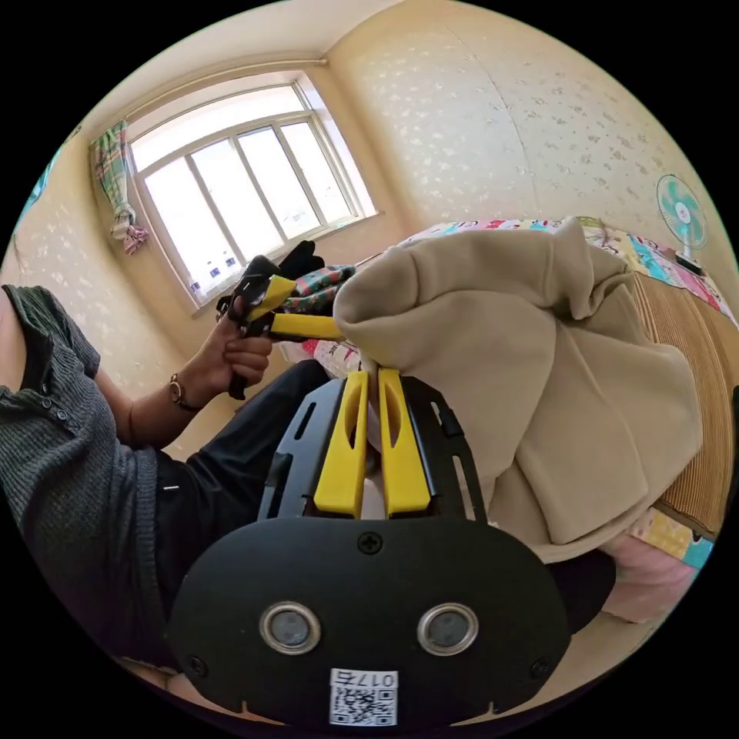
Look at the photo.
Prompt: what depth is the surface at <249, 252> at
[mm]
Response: 1591 millimetres.

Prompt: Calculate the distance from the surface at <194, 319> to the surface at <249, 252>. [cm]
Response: 76.4 centimetres.

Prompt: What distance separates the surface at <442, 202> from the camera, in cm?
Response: 160.8 centimetres.

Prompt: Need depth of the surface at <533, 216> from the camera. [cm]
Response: 107.7 centimetres.

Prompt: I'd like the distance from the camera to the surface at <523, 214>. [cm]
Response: 113.5 centimetres.

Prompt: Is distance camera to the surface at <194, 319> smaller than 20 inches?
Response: No.

